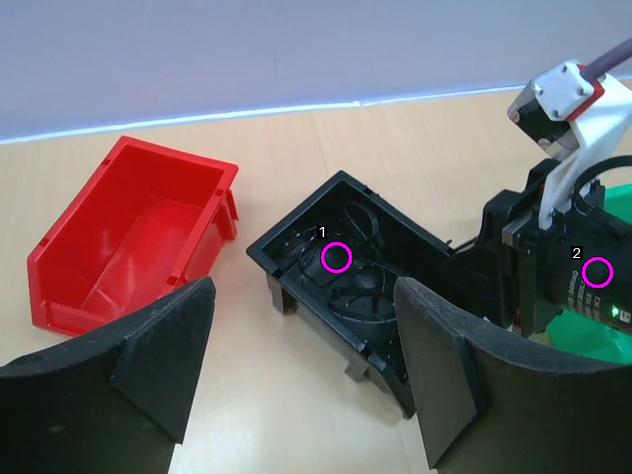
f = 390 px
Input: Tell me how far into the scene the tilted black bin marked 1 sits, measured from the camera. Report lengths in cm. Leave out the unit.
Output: 37
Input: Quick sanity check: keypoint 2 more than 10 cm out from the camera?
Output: yep
